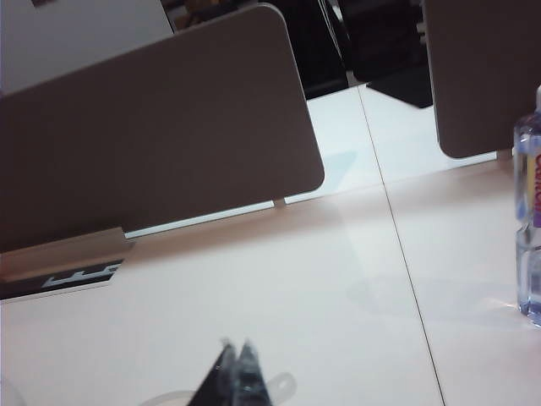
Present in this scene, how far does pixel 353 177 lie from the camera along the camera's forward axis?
765 millimetres

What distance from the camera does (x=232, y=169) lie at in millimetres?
709

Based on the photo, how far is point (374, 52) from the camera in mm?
2036

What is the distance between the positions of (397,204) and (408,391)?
332 mm

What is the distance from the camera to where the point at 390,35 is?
197.8 cm

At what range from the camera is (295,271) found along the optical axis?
568 millimetres

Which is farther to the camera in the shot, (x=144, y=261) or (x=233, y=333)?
(x=144, y=261)

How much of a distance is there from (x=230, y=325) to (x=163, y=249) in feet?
0.954

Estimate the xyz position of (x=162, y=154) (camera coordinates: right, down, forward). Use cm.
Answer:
(-20.8, -8.7, 70.9)

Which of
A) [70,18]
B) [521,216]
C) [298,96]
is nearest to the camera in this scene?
[521,216]

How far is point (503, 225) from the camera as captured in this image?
51.9cm

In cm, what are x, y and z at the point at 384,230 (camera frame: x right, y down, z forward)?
(16.6, 4.4, 58.7)

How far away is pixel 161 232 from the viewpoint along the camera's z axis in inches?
32.35

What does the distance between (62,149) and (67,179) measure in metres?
0.066

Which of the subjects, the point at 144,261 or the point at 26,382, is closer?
the point at 26,382

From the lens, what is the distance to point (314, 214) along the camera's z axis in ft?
2.264

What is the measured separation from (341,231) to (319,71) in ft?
5.223
